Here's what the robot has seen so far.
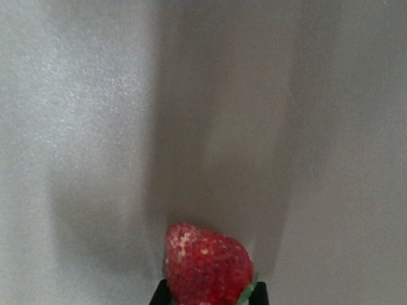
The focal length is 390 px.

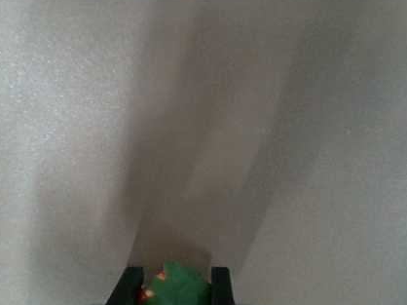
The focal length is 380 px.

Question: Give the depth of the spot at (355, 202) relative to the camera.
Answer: about 15.9 cm

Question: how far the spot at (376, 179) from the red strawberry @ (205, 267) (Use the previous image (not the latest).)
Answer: about 7.5 cm

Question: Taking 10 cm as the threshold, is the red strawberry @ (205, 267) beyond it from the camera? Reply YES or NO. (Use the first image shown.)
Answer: YES

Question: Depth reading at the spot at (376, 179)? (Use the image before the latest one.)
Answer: about 14.7 cm

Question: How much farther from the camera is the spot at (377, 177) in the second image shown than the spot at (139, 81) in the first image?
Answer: 2.6 cm

